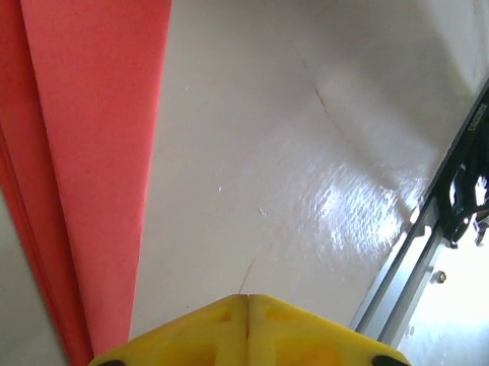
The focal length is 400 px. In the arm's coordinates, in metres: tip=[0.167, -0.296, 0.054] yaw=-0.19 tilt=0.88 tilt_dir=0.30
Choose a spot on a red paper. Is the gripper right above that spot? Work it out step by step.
Red paper: pixel (89, 78)
Where the gripper would land: (148, 275)
Offset right in the image ≈ -0.017 m
Offset up in the image ≈ 0.058 m
Image right, in the arm's axes = (cos(yaw), sin(yaw)) = (cos(-0.19), sin(-0.19)) = (0.982, -0.189)
Image up, in the arm's axes = (-sin(yaw), cos(yaw)) = (0.189, 0.982)
Move = offset right × image right + offset up × image up = -0.017 × (0.982, -0.189) + 0.058 × (0.189, 0.982) = (-0.006, 0.060) m
Target = tip + move = (0.167, -0.296) + (-0.006, 0.060) = (0.161, -0.236) m
Length of the move = √((-0.006)² + 0.060²) = 0.060 m
Lined up (within 0.02 m)? 0.060 ≥ 0.02, so no
